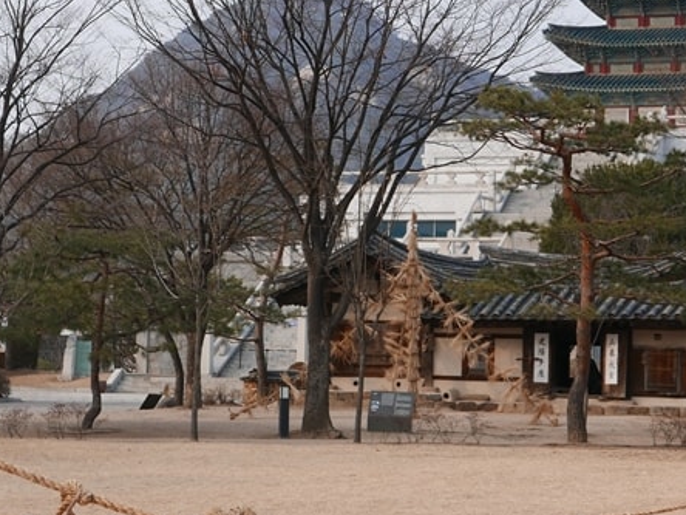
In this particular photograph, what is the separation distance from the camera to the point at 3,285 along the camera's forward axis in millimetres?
26476

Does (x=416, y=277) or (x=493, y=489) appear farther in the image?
(x=416, y=277)

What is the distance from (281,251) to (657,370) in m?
9.24

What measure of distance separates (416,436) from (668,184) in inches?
232

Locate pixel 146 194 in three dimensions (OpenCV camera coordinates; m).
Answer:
(-4.04, -1.30, 33.36)

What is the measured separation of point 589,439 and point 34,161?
67.4 ft

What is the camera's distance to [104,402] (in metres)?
40.5

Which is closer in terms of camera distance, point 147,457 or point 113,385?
point 147,457

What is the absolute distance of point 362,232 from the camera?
27301 millimetres

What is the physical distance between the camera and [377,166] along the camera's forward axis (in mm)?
26549

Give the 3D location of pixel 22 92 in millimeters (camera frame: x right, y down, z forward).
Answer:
(-5195, -2680, 26344)

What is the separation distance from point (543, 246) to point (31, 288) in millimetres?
8252

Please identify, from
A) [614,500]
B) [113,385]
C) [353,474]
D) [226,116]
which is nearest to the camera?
[614,500]

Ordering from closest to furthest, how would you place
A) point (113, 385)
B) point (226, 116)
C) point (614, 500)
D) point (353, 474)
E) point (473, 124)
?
point (614, 500) < point (353, 474) < point (473, 124) < point (226, 116) < point (113, 385)

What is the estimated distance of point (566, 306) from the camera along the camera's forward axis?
2525cm

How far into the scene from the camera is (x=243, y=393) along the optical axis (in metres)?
41.0

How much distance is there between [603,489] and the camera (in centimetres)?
1674

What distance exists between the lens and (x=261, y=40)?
81.6ft

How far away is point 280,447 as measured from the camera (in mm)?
23571

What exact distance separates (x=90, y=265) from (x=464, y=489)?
1249cm

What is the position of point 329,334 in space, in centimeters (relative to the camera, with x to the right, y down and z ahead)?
(-21, 124, 2622)

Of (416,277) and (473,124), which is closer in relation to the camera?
(473,124)

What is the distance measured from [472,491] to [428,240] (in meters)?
34.0
